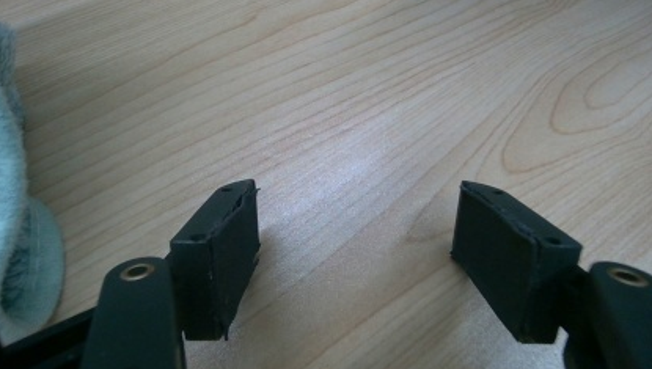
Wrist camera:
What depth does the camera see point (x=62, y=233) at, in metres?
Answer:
I'd estimate 0.108 m.
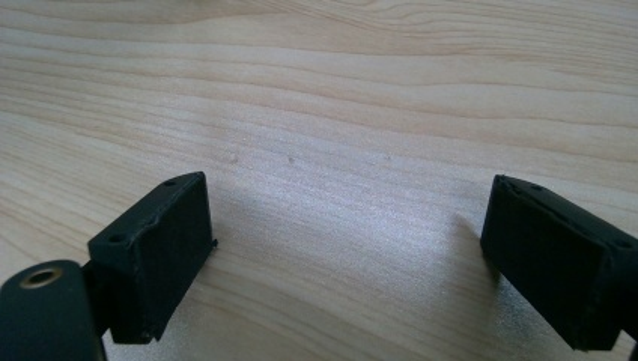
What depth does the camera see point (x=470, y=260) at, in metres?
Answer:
I'd estimate 0.098 m.
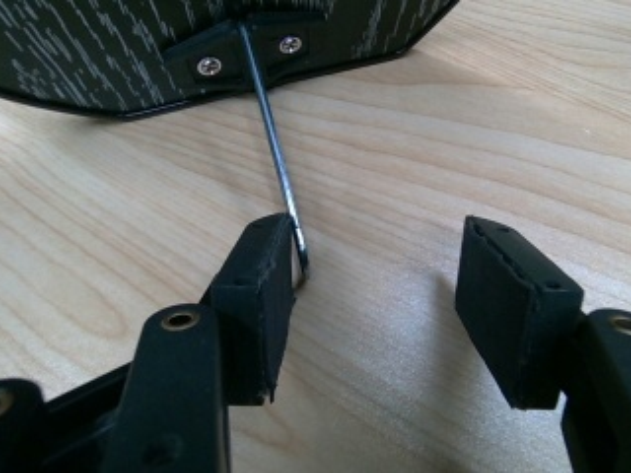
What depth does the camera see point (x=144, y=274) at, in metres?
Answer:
I'd estimate 0.115 m.
